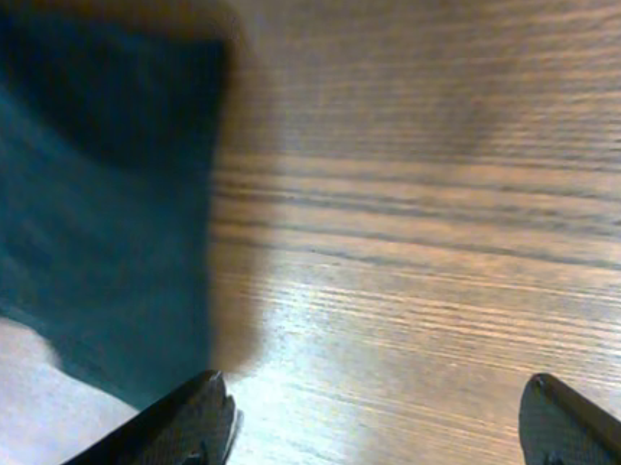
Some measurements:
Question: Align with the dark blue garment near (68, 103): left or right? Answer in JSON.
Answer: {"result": "left"}

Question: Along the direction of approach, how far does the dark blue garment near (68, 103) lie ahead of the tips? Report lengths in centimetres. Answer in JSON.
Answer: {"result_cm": 11.3}

